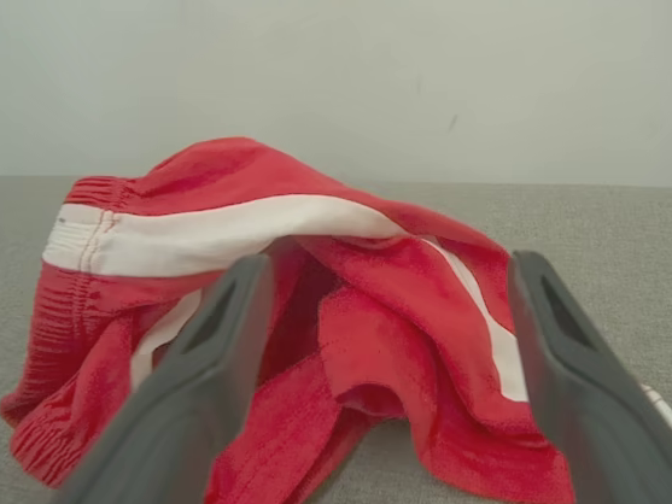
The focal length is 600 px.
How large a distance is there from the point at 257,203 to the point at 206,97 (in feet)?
1.654

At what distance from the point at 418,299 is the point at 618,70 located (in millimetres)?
416

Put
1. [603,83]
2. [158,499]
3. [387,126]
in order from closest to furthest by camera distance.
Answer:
[158,499]
[603,83]
[387,126]

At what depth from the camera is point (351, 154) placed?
2.116 ft

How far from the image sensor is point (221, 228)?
0.206 metres

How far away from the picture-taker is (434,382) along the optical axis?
0.688 ft

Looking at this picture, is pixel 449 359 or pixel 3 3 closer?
pixel 449 359

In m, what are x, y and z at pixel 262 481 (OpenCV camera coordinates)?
(-0.024, 0.077, 0.201)

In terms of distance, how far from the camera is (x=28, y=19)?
2.339 feet

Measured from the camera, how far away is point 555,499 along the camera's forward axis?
194 mm

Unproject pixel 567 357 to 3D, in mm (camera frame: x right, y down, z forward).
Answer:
(33, 15, 82)

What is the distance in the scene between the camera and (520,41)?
0.531 metres

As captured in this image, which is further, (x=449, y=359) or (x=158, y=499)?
(x=449, y=359)

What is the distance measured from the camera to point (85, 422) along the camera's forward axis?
0.202 meters

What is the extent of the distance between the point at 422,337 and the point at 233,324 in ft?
0.417

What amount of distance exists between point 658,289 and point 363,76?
396 millimetres

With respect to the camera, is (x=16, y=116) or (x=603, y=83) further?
(x=16, y=116)

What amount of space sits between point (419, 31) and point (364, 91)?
0.270 ft

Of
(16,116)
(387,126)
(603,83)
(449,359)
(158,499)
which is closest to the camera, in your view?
(158,499)

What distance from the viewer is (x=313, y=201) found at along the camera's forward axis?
8.25 inches

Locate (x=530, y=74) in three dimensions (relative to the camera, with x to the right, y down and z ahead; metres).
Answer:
(0.183, -0.169, 0.541)

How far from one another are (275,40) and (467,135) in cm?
22.0

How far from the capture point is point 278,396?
0.737ft
